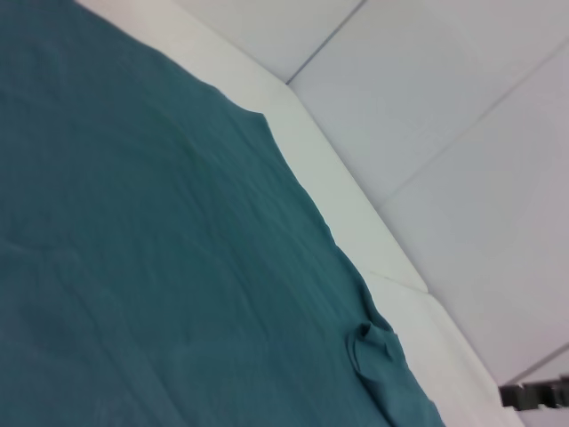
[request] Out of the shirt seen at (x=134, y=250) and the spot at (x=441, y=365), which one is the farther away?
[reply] the spot at (x=441, y=365)
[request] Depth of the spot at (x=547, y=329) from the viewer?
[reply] 80.4 cm
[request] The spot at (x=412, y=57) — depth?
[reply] 102.7 cm
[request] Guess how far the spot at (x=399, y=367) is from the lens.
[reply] 55.0 cm
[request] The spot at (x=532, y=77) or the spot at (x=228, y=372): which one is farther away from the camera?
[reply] the spot at (x=532, y=77)
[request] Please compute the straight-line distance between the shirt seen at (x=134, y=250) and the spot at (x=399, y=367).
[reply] 31.2 cm
